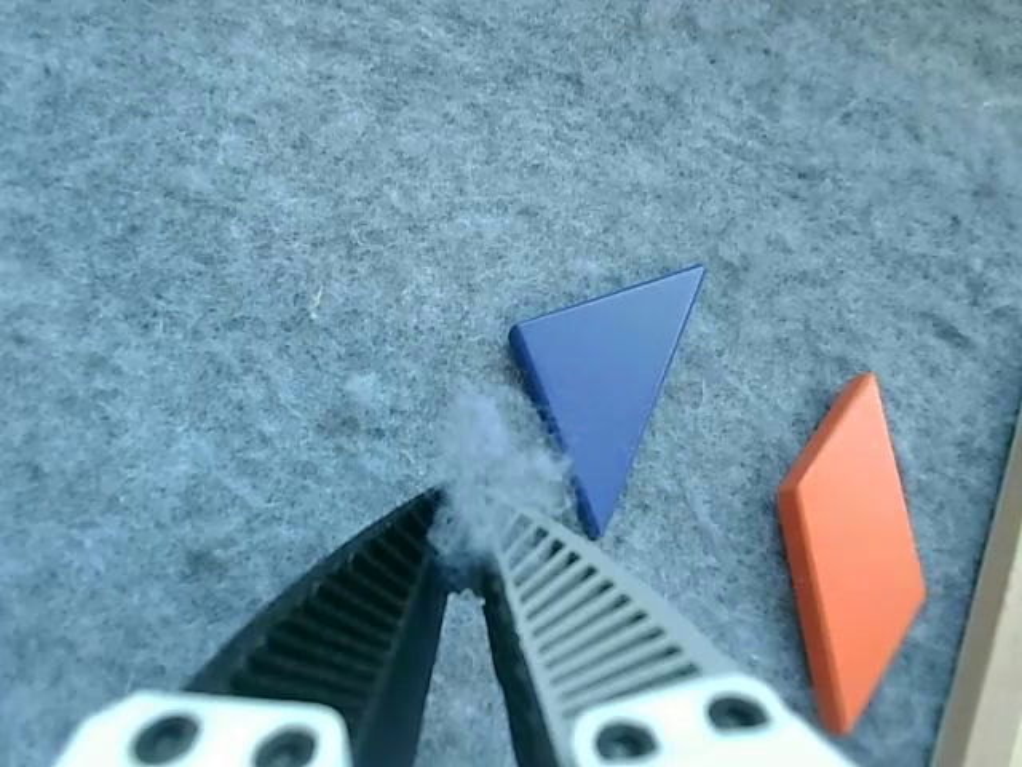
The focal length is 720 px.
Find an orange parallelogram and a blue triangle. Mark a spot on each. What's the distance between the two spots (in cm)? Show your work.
Orange parallelogram: pixel (850, 553), depth ≈ 14.4 cm
Blue triangle: pixel (615, 376), depth ≈ 14.6 cm
Gap in the image plane ≈ 5.8 cm
Depth gap = 14.6 − 14.4 = 0.2 cm
Distance = √(gap in the image plane² + depth gap²) = √(5.8² + 0.2²) = 5.8 cm
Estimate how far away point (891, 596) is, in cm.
14.4
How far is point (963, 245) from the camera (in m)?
0.175
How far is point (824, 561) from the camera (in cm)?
14.3
